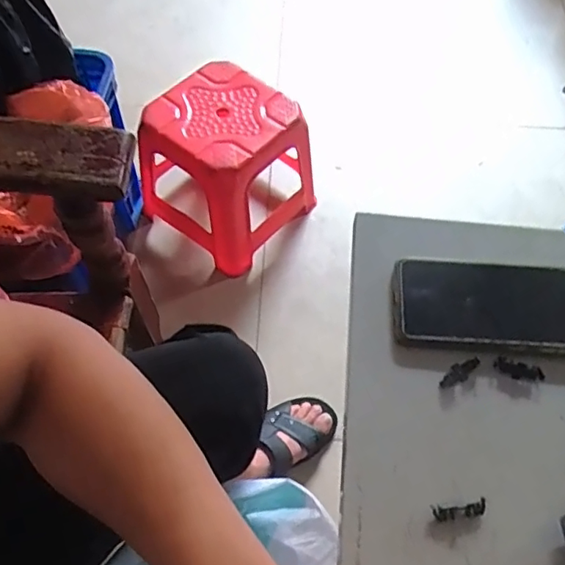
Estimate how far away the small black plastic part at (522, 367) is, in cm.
41.5
